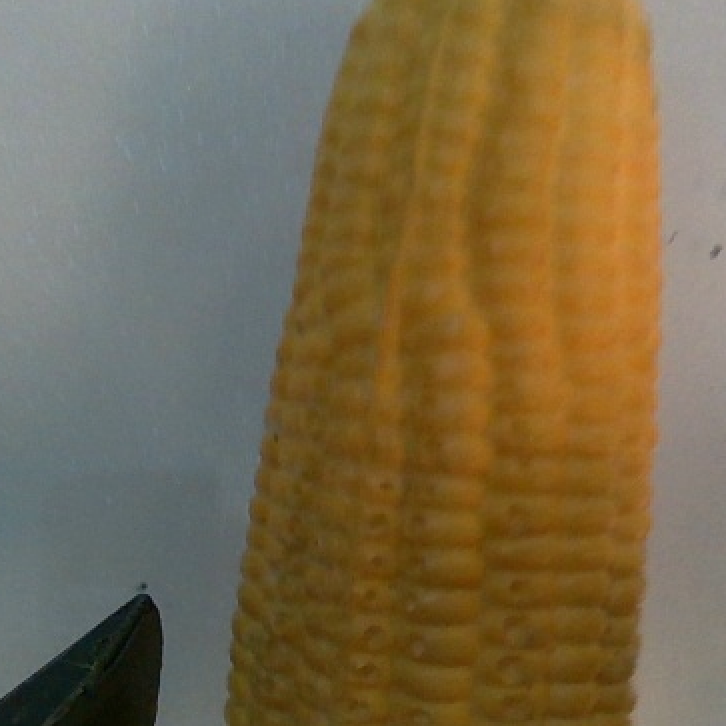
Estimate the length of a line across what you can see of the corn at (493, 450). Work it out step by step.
True span ≈ 4.3 cm
Endpoints: (264, 427), (652, 466)
Apparent span = √((652 - 264)² + (466 - 427)²) = 390 px
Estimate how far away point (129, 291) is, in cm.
12.0
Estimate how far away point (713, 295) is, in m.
0.121
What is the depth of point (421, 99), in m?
0.079
